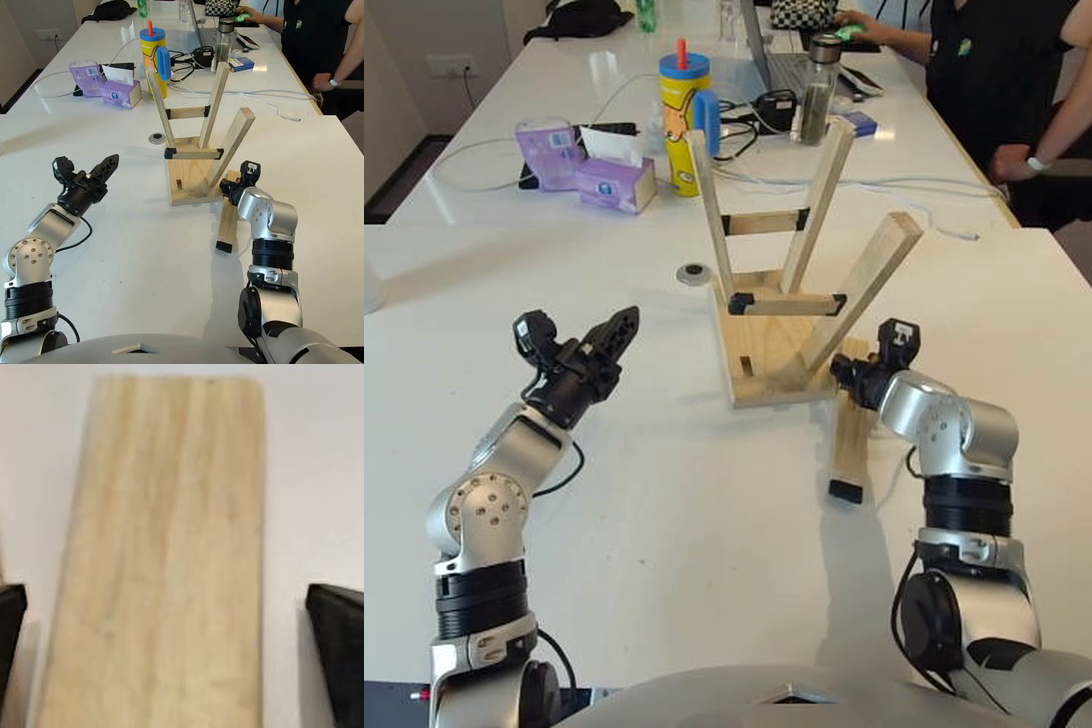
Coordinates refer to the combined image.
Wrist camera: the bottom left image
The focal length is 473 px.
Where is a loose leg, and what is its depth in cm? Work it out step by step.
Pixel: (154, 576)
Endpoints: (47, 656), (261, 657)
Size in the image = √((261 − 47)² + (657 − 656)²) = 214 px
Physical size ≈ 4.1 cm
Distance = focal length × physical size ÷ size in the image = 473 × 4.1 ÷ 214 = 9.1 cm
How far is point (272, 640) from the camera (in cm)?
10.6
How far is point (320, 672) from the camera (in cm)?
10.0
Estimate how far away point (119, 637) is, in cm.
9.2
